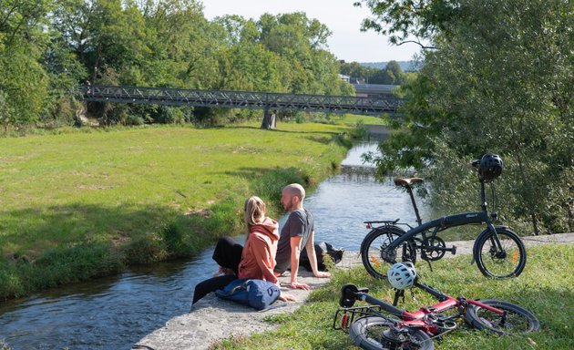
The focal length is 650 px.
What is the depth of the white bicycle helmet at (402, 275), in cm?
598.0
